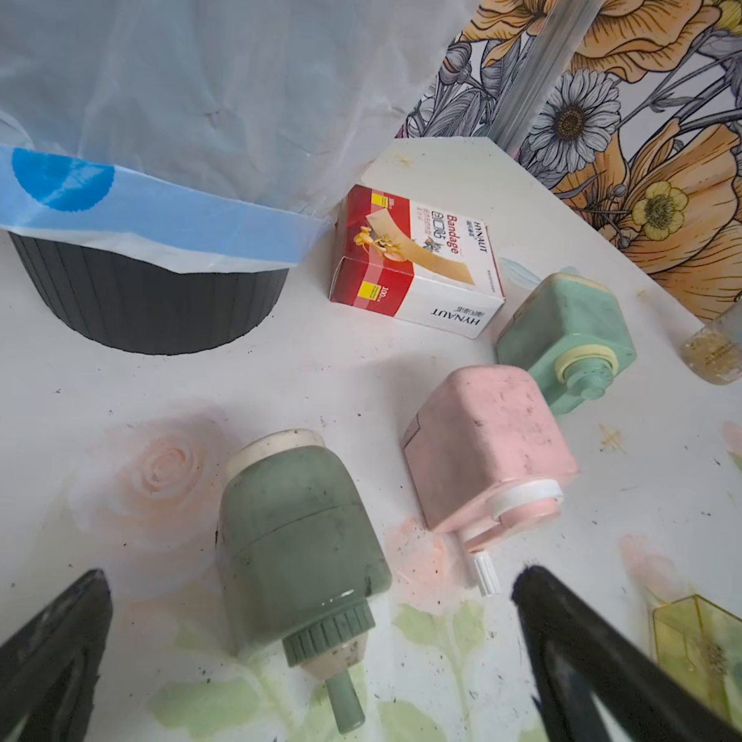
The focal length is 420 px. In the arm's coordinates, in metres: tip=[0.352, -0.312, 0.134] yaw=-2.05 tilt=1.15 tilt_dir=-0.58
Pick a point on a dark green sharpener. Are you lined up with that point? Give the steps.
Dark green sharpener: pixel (305, 533)
Where the gripper would land if lowered vertically: (283, 631)
Error right in the picture ~ 0.005 m
Error up in the picture ~ 0.027 m
Picture right, in the arm's axes = (cos(yaw), sin(yaw)) = (cos(-2.05), sin(-2.05)) = (-0.461, -0.887)
Picture up, in the arm's axes = (-sin(yaw), cos(yaw)) = (0.887, -0.461)
Move = error right * picture right + error up * picture up = 0.005 * (-0.461, -0.887) + 0.027 * (0.887, -0.461) = (0.022, -0.017) m
Target = tip + move = (0.352, -0.312) + (0.022, -0.017) = (0.374, -0.329) m
Length of the move = sqrt(0.022**2 + (-0.017)**2) = 0.028 m
Lined up (within 0.02 m)? 0.028 >= 0.02, so no
